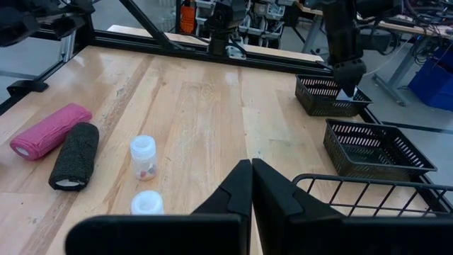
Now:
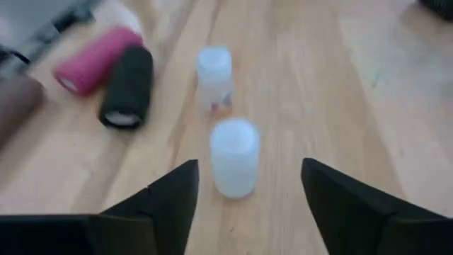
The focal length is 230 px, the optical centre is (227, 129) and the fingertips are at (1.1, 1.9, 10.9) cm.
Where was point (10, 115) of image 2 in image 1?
out of view
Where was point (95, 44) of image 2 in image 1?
[50, 118]
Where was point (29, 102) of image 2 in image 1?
out of view
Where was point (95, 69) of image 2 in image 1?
[48, 141]
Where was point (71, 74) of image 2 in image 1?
[27, 145]
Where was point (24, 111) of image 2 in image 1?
out of view
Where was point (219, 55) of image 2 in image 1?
[147, 142]
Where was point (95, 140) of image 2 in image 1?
[42, 200]
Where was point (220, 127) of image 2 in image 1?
[140, 196]
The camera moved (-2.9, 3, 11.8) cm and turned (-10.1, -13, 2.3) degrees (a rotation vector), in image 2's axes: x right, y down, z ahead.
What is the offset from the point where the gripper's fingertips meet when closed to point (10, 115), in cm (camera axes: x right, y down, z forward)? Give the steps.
Same point in image 1: out of view, so can't triangulate
Estimated depth ≈ 22.2 cm
Right of the camera ≈ -21.2 cm
Down from the camera ≈ -1.4 cm
From the fingertips = (right, down, depth) − fingertips = (-21.2, -1.4, 22.2) − (1.1, 1.9, 10.9) = (-22.3, -3.3, 11.3) cm
Between the fingers? no
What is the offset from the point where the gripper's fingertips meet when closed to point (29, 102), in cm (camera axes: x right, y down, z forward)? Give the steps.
Same point in image 1: out of view, so can't triangulate
Estimated depth ≈ 23.7 cm
Right of the camera ≈ -20.7 cm
Down from the camera ≈ -2.8 cm
From the fingertips = (right, down, depth) − fingertips = (-20.7, -2.8, 23.7) − (1.1, 1.9, 10.9) = (-21.8, -4.7, 12.8) cm
Between the fingers? no
